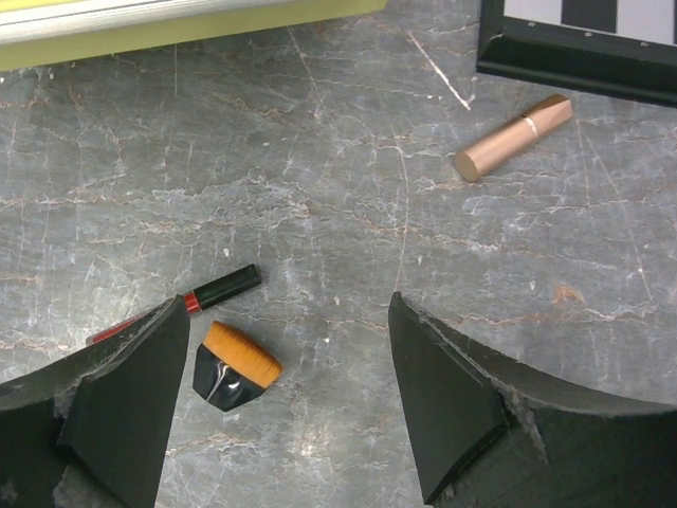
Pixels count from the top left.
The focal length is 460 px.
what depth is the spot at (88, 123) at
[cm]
27.6 cm.

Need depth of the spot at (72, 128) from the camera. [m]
0.274 m.

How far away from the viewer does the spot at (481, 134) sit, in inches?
12.3 in.

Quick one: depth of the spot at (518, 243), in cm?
30.1 cm.

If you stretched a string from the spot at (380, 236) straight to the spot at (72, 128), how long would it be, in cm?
20.6 cm.

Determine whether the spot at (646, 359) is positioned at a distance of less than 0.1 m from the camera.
Nope.

